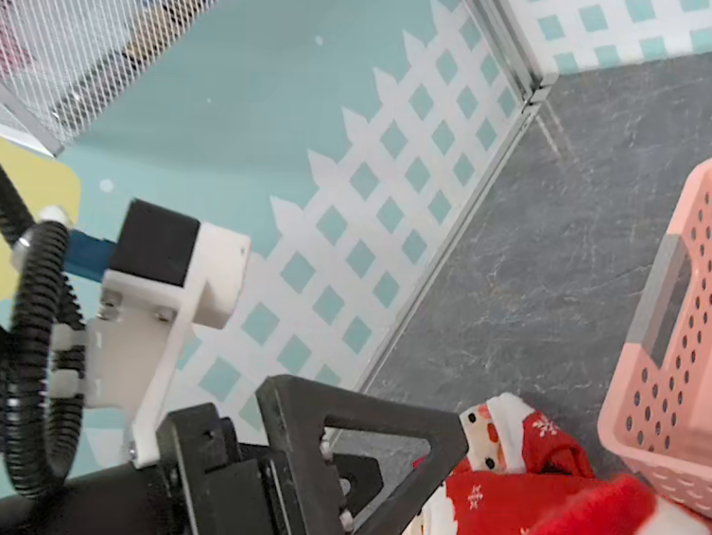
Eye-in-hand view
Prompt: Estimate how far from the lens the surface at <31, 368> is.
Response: 19 cm

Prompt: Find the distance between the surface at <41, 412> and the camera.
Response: 19 cm

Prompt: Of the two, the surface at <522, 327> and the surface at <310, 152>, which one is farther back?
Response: the surface at <310, 152>

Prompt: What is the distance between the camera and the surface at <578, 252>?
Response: 55 cm

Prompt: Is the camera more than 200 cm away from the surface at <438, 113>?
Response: no

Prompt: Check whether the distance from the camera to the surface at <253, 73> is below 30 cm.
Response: no

